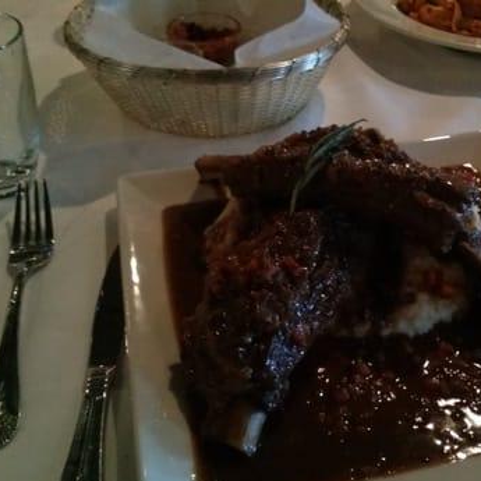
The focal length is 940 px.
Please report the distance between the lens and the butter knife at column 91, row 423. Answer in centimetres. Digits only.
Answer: 53
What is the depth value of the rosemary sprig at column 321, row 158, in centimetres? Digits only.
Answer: 61
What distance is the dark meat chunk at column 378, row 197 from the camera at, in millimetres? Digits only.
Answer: 605
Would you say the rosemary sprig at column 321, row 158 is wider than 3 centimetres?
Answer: No
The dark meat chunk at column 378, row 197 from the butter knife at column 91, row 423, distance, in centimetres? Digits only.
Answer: 23
